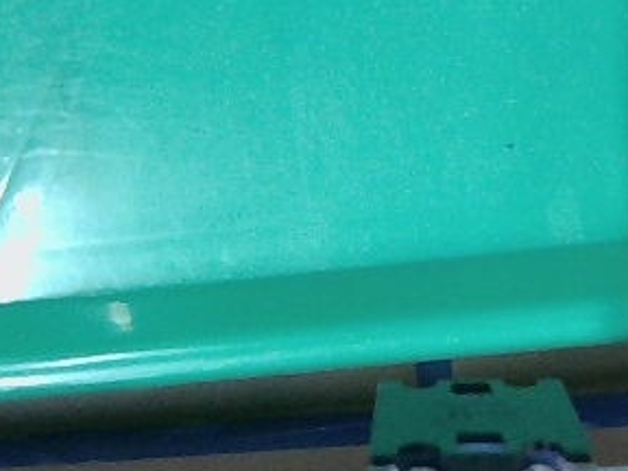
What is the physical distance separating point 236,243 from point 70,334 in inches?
1.91

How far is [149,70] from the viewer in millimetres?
269

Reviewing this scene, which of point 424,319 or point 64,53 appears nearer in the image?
point 424,319

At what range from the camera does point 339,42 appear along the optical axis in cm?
26.2

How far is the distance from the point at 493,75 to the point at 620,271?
60 millimetres

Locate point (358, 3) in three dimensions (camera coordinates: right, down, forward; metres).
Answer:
(0.012, -0.059, 0.260)

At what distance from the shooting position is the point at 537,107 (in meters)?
0.259

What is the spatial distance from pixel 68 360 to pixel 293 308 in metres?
0.057

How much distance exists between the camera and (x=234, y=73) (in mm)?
267

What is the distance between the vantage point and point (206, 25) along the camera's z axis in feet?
0.871

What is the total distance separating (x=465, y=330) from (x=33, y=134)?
0.125 meters

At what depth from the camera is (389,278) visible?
0.265m

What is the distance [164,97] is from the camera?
27.0 centimetres

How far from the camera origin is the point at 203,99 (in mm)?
269

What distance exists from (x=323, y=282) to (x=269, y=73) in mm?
56

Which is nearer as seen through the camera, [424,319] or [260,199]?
[424,319]

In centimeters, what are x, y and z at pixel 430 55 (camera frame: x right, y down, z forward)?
(3.0, -4.6, 26.0)

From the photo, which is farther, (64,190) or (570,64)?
(64,190)

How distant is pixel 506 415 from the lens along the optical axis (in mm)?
150

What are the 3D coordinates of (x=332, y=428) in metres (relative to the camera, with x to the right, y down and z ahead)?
(0.005, 0.053, 0.279)

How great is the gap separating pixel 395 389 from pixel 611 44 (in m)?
0.133
